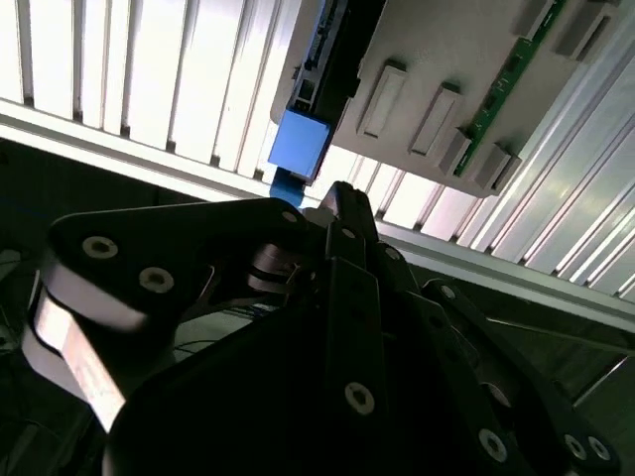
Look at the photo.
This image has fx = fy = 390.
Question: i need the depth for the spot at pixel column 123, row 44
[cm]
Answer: 29.9 cm.

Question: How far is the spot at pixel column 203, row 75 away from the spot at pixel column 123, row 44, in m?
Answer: 0.063 m.

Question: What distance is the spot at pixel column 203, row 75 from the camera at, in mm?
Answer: 310 mm.

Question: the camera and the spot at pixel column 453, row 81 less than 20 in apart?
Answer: Yes.

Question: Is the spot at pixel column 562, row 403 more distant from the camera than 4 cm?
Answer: Yes.

